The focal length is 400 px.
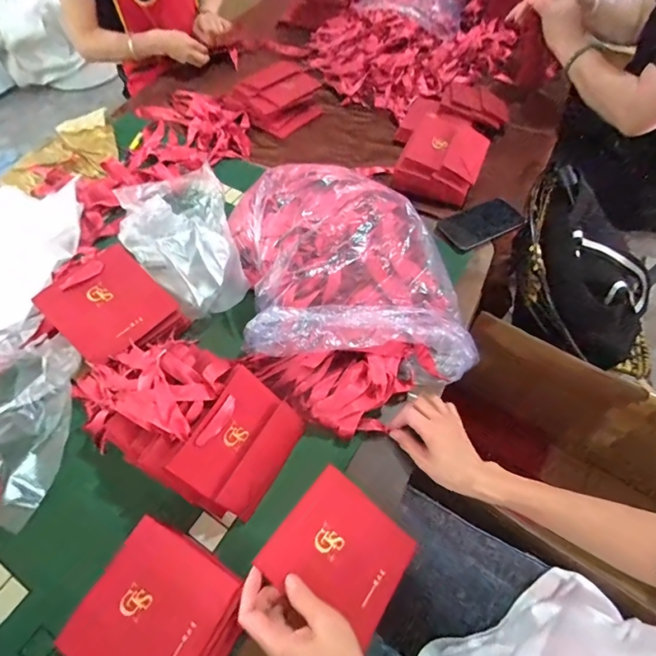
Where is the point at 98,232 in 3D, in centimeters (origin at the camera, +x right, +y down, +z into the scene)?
(-41.2, -17.3, 72.6)

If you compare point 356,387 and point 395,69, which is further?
point 395,69

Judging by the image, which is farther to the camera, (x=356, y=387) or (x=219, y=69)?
(x=219, y=69)

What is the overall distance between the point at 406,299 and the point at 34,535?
21.57 inches

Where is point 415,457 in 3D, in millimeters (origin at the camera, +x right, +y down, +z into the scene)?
(111, 164, 511)

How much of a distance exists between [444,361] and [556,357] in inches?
11.13

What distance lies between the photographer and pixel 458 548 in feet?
1.67

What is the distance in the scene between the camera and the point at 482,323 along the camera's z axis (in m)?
0.79

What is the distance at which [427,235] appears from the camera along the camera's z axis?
0.60m

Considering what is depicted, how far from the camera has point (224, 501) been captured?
0.47 m

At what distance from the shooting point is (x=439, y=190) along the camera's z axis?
0.76 m

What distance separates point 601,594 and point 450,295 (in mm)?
415

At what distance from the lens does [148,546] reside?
17.89 inches

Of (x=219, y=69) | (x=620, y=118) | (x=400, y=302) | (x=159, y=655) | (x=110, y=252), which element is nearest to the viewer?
(x=159, y=655)

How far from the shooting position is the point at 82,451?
1.755ft

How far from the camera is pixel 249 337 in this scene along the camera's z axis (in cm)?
54.2

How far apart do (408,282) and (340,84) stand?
2.121 feet

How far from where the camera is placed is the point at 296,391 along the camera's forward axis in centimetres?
55.0

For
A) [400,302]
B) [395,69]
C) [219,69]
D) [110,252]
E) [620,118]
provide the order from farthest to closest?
[219,69] → [395,69] → [620,118] → [110,252] → [400,302]

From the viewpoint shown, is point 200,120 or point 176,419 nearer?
point 176,419

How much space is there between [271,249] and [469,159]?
1.419ft

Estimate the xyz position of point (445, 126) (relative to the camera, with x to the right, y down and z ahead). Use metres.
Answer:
(0.239, -0.410, 0.820)

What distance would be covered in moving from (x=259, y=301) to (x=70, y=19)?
940 mm
